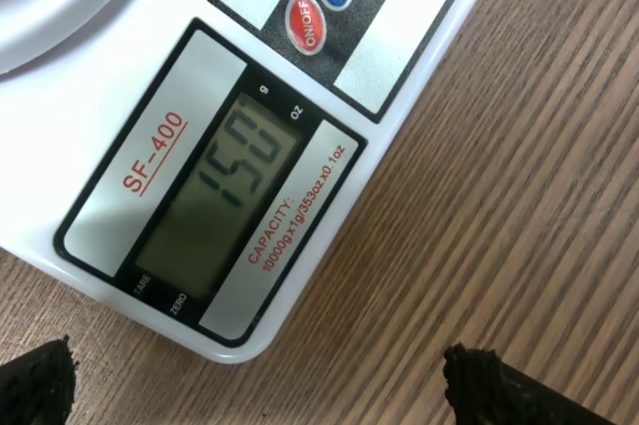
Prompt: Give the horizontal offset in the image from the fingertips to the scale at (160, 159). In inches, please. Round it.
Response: Looks like 1 in to the left.

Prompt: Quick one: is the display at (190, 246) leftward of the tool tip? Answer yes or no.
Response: yes

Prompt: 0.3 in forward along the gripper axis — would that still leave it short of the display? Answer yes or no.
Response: yes

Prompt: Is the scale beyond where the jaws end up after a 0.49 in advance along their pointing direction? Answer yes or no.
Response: yes

